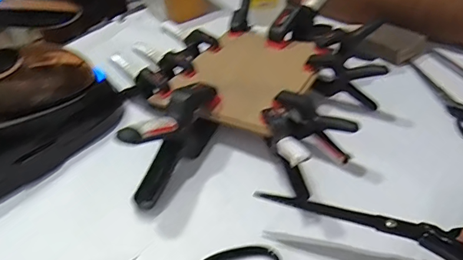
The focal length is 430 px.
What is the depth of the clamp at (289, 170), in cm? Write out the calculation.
Opposite edges: (265, 109), (299, 199)
True size: about 10.8 cm
Size in the image = sqrt((299 - 265)^2 + (199 - 109)^2) = 96 px
Depth = focal length * true size / size in the image = 430 * 10.8 / 96 = 48.4 cm
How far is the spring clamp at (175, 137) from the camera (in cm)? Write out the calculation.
Opposite edges: (220, 99), (134, 197)
True size: about 15.0 cm
Size in the image = sqrt((220 - 134)^2 + (197 - 99)^2) = 130 px
Depth = focal length * true size / size in the image = 430 * 15.0 / 130 = 49.6 cm
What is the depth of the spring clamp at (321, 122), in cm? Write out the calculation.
Opposite edges: (280, 92), (354, 132)
True size: about 9.9 cm
Size in the image = sqrt((354 - 280)^2 + (132 - 92)^2) = 84 px
Depth = focal length * true size / size in the image = 430 * 9.9 / 84 = 50.7 cm
